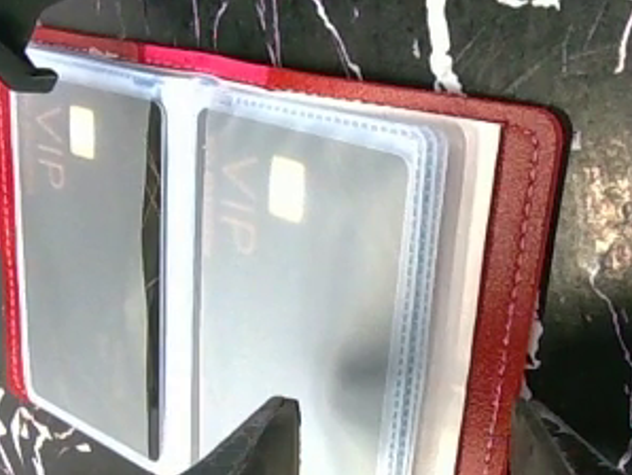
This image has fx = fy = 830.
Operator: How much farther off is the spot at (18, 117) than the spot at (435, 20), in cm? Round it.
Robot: roughly 7cm
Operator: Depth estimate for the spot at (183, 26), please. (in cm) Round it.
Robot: roughly 19cm
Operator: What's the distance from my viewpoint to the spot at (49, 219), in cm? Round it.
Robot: roughly 21cm
